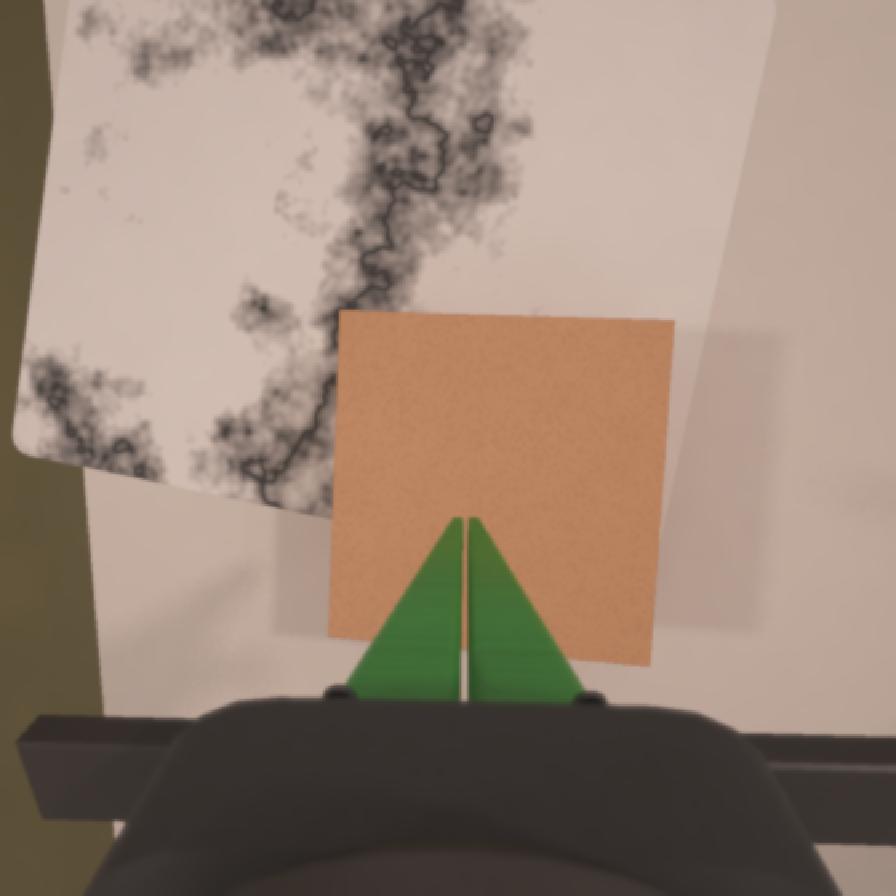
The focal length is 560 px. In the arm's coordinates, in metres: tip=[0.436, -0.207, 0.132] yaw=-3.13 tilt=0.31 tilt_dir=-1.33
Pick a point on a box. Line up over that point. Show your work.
Box: at (504, 458)
Going straight down, the gripper lands at: (480, 488)
Gap right in the image ≈ 0.010 m
Gap up in the image ≈ 0.013 m
Image right, in the arm's axes = (cos(yaw), sin(yaw)) = (cos(-3.13), sin(-3.13)) = (-1.000, -0.012)
Image up, in the arm's axes = (-sin(yaw), cos(yaw)) = (0.012, -1.000)
Move = gap right × image right + gap up × image up = 0.010 × (-1.000, -0.012) + 0.013 × (0.012, -1.000) = (-0.010, -0.013) m
Target = tip + move = (0.436, -0.207) + (-0.010, -0.013) = (0.426, -0.220) m
Distance to move = √((-0.010)² + (-0.013)²) = 0.016 m
Already lined up (within 0.02 m)? 0.016 < 0.02, so yes
